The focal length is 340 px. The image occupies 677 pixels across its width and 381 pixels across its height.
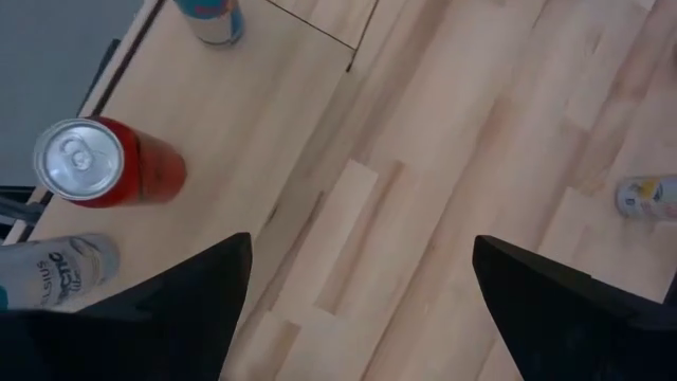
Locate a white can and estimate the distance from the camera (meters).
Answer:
(58, 274), 0.253 meters

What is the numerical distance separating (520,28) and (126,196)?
1.609 feet

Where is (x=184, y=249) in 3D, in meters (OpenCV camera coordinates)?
(-0.159, 0.056, 0.347)

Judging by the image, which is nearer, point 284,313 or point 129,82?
point 129,82

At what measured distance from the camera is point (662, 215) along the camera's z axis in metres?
0.408

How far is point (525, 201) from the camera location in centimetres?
44.3

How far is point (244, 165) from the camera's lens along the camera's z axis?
1.167 feet

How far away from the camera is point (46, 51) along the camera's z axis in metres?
1.135

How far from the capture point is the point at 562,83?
451mm

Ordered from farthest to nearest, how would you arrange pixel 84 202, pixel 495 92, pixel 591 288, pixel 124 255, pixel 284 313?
pixel 495 92 > pixel 284 313 > pixel 124 255 > pixel 84 202 > pixel 591 288

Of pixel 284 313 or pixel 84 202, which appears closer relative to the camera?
pixel 84 202

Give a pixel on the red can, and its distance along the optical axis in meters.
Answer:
(107, 167), 0.227 meters

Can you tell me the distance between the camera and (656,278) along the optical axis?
1.526 feet

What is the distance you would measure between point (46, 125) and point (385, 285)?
130.5cm

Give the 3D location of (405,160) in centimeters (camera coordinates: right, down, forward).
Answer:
(8.0, -4.2, 42.3)

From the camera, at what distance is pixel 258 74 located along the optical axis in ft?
1.176

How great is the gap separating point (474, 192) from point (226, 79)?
32.1 cm

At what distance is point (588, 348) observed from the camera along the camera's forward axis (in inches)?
2.61

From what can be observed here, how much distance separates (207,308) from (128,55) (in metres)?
0.389
